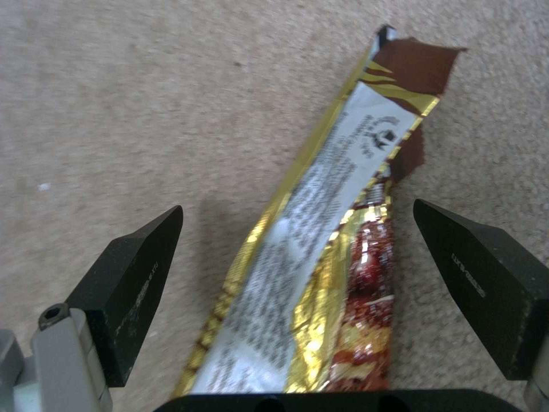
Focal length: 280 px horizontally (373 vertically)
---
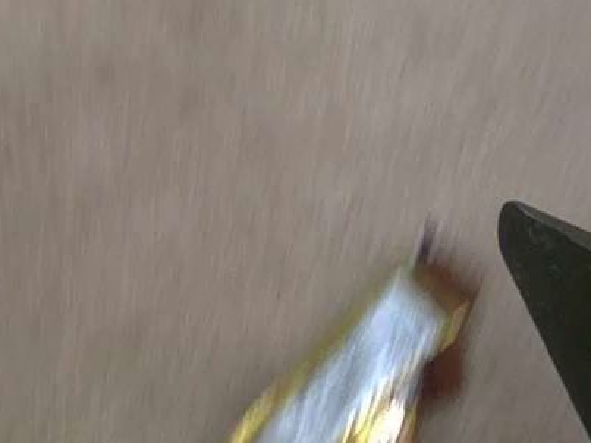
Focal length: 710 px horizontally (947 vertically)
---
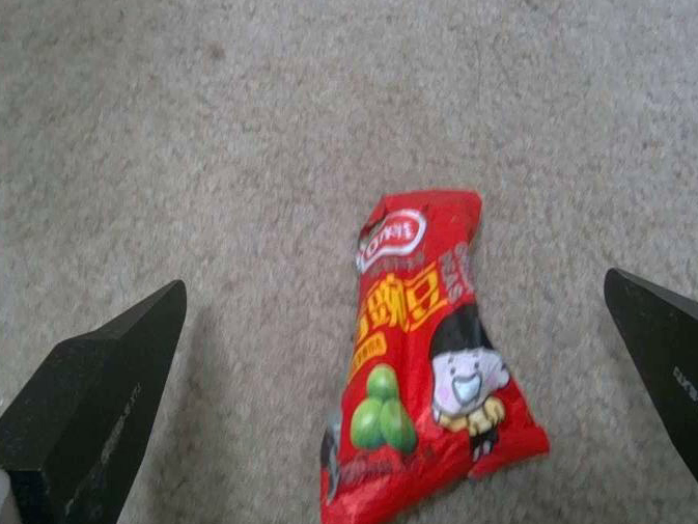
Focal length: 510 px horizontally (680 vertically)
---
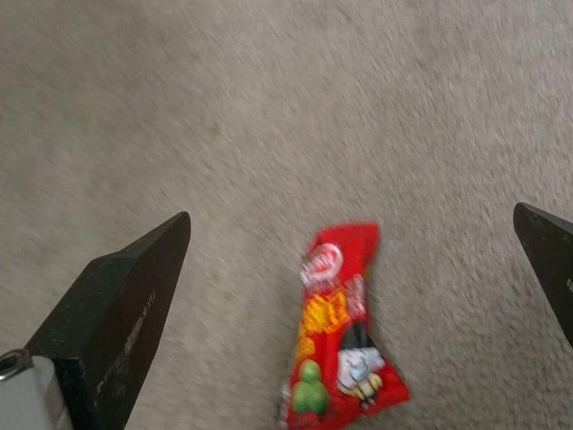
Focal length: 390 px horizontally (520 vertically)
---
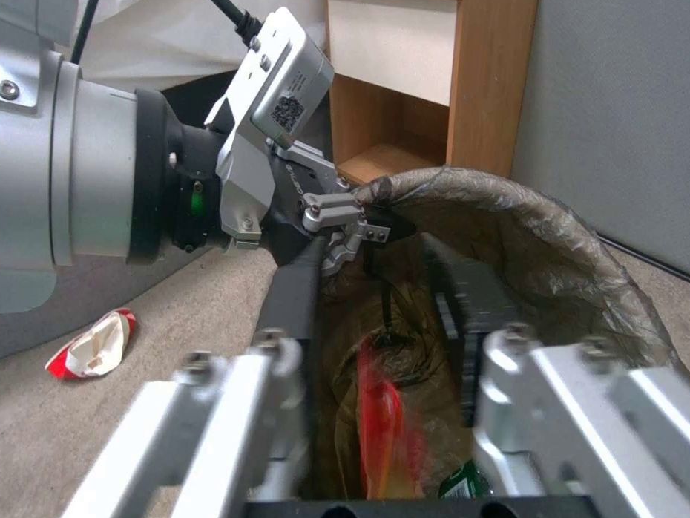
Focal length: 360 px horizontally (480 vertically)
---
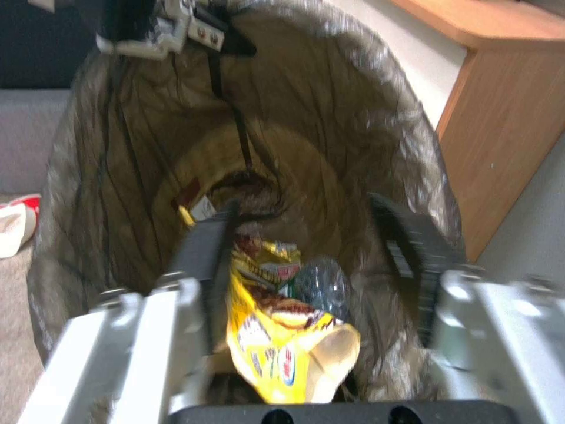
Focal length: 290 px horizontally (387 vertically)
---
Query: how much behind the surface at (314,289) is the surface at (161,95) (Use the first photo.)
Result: Along the optical axis, the surface at (161,95) is offset behind the surface at (314,289) by 3.7 cm.
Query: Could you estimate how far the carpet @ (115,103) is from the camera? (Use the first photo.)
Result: From where the picture was taken, the carpet @ (115,103) is about 15.9 cm away.
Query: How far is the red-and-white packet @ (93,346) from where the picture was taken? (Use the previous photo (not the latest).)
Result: The red-and-white packet @ (93,346) is at a depth of 71.2 cm.
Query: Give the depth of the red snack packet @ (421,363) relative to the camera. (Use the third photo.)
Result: From where the picture was taken, the red snack packet @ (421,363) is about 11.9 cm away.
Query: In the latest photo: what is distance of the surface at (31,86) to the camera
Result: The distance from the camera to the surface at (31,86) comes out to 54.2 cm.
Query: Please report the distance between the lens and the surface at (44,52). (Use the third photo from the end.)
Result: In camera coordinates, the surface at (44,52) has a depth of 27.3 cm.
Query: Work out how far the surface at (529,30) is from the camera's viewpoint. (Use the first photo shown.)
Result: The camera is separated from the surface at (529,30) by 14.2 cm.
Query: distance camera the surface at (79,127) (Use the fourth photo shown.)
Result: The depth at the surface at (79,127) is 24.7 cm.
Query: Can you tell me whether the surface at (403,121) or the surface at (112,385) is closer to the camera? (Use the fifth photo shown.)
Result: In the comparison between the surface at (403,121) and the surface at (112,385), the closer to the camera is the surface at (112,385).
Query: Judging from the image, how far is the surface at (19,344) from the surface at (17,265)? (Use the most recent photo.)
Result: The direct distance between the surface at (19,344) and the surface at (17,265) works out to 16.6 cm.
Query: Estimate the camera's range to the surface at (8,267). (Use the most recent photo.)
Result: The depth at the surface at (8,267) is 53.6 cm.
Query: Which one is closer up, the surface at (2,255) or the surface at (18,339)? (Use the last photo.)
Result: Of the surface at (2,255) and the surface at (18,339), the one in front from the camera's view is the surface at (18,339).
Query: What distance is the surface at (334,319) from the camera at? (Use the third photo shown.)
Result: The depth of the surface at (334,319) is 14.3 cm.
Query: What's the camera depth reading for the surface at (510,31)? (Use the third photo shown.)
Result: In camera coordinates, the surface at (510,31) has a depth of 19.5 cm.
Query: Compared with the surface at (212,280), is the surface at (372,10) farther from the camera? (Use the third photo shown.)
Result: yes
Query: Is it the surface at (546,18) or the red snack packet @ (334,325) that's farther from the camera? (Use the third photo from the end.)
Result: Comparing the surface at (546,18) with the red snack packet @ (334,325), the object at greater depth is the surface at (546,18).
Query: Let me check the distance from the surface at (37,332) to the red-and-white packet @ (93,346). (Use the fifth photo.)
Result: Between the surface at (37,332) and the red-and-white packet @ (93,346), the distance is 13.9 cm.
